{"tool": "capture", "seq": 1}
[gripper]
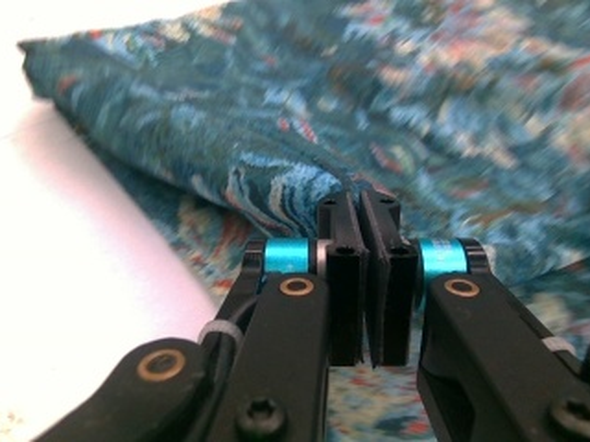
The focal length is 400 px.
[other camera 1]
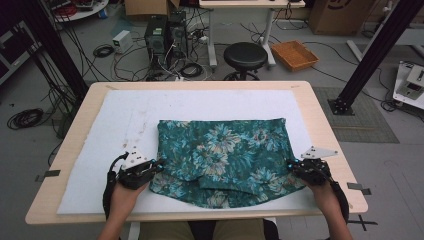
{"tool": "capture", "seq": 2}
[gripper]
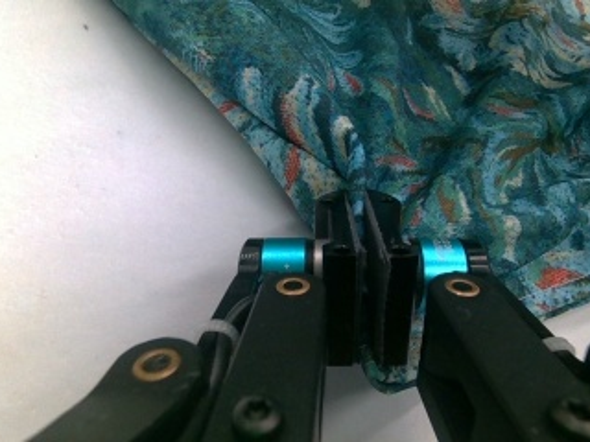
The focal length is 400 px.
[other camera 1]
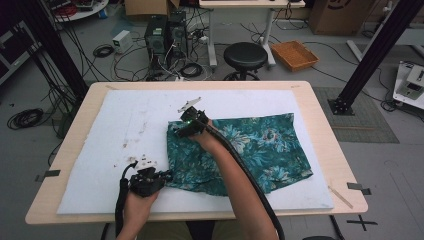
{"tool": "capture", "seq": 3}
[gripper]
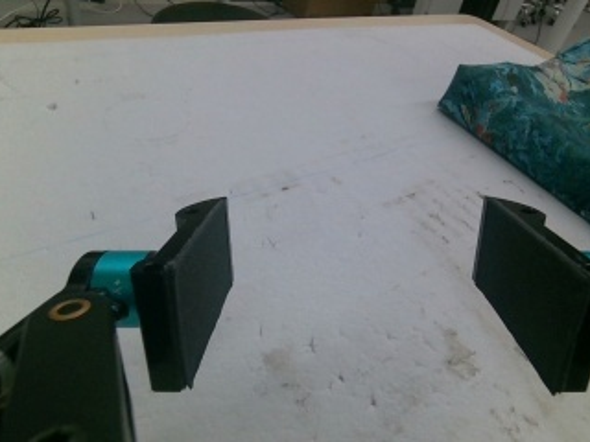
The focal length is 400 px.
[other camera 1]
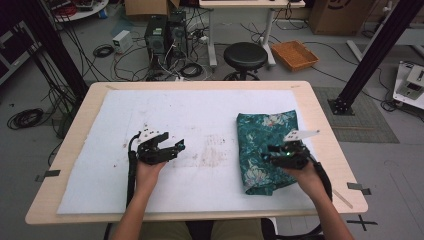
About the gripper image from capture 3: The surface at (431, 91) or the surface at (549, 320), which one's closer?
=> The surface at (549, 320)
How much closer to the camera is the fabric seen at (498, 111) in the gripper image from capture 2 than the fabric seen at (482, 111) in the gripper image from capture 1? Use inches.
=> 1.9 inches
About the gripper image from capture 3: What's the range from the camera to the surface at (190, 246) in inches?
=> Roughly 3.3 inches
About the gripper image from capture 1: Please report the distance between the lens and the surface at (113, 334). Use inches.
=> Roughly 5.4 inches
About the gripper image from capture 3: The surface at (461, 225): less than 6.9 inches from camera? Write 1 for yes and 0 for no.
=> 0
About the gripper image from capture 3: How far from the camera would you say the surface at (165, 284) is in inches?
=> Roughly 2.9 inches
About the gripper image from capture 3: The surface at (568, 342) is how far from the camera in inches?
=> Roughly 2.8 inches
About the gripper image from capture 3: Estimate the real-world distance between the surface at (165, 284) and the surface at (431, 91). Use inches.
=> Roughly 13.1 inches
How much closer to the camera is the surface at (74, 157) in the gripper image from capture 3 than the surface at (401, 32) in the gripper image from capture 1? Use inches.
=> 1.3 inches
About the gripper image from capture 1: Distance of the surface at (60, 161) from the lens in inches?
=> Roughly 7.4 inches
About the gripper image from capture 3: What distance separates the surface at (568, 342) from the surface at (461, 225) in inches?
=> Roughly 6.1 inches
